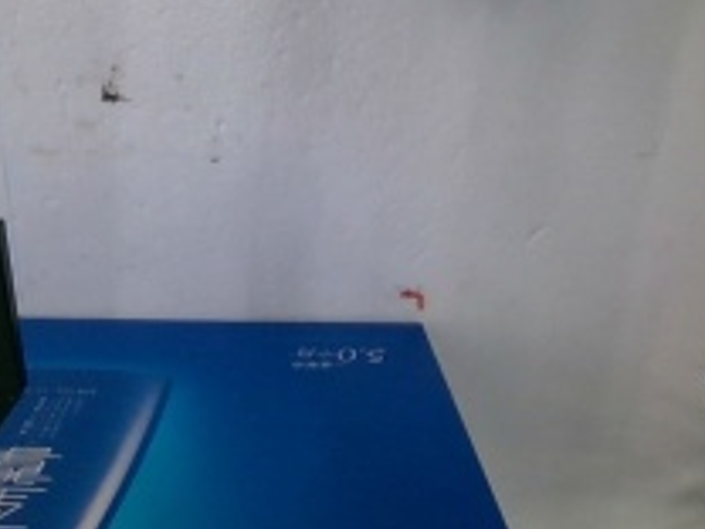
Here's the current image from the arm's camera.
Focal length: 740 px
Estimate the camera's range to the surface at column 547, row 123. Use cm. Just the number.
27

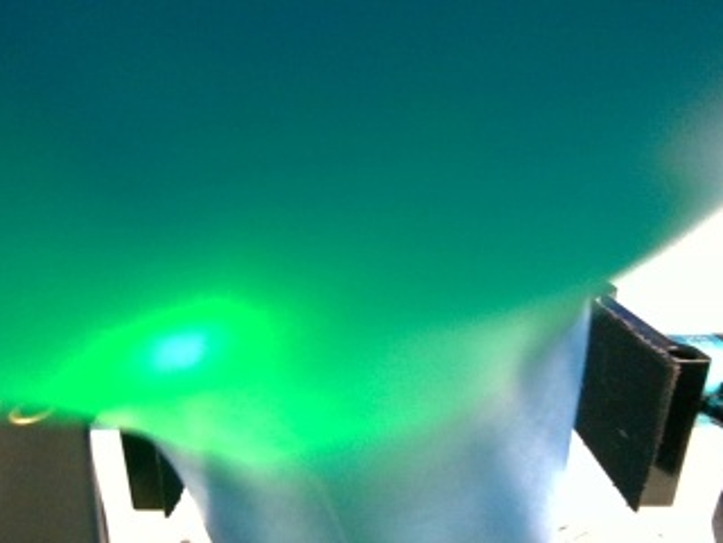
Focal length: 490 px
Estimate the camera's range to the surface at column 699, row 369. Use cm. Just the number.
7

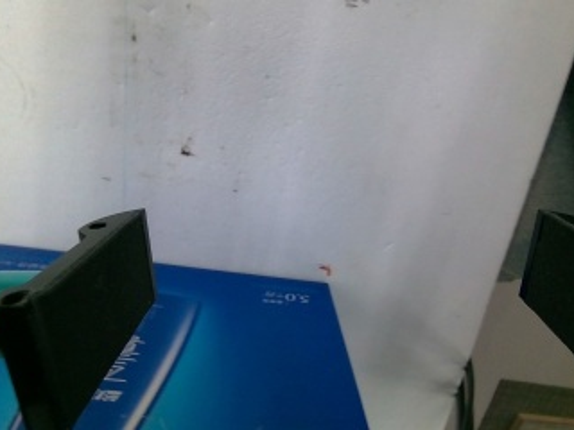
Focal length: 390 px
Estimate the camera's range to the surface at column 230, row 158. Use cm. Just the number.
27

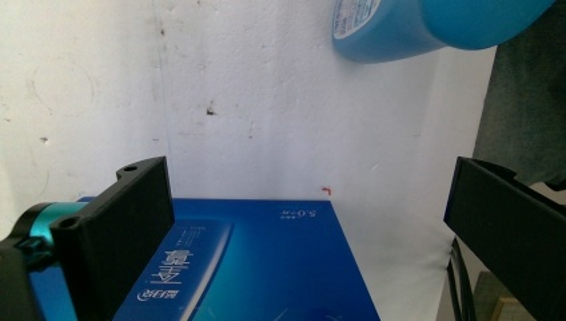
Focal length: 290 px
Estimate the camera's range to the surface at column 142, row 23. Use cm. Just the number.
24

